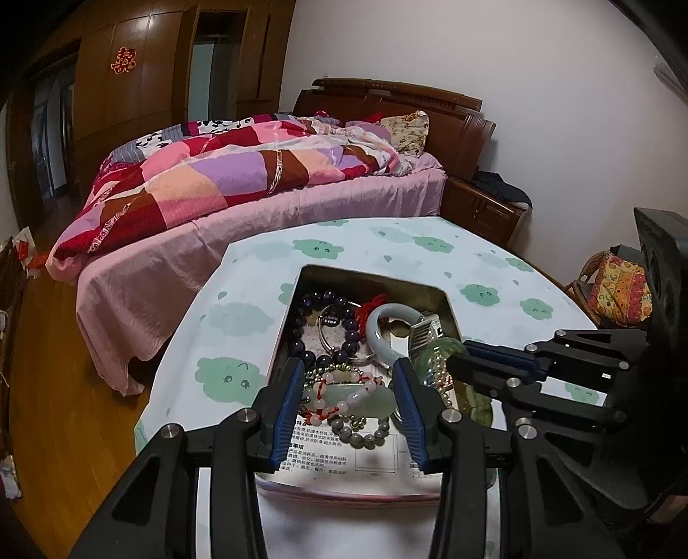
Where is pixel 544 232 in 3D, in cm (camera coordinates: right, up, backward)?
(140.2, 45.3, -145.8)

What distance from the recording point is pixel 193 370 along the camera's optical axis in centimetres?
18.6

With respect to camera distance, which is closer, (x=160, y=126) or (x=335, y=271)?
(x=335, y=271)

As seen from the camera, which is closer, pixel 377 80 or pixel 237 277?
pixel 237 277

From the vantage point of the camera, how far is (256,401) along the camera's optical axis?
0.086 meters

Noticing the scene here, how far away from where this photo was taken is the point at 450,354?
0.145m

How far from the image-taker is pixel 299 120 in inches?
51.25

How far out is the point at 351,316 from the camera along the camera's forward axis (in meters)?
0.255

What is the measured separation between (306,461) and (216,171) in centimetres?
83.2

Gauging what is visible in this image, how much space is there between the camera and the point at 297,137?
111.8 centimetres

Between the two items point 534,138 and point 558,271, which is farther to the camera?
point 558,271

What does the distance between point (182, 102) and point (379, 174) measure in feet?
7.854

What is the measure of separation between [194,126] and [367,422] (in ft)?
7.012

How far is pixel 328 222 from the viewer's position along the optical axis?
1.361ft

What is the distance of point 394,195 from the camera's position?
1.207 m

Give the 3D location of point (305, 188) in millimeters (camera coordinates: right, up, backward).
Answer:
(-154, 406, -927)

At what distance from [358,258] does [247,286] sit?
150 mm

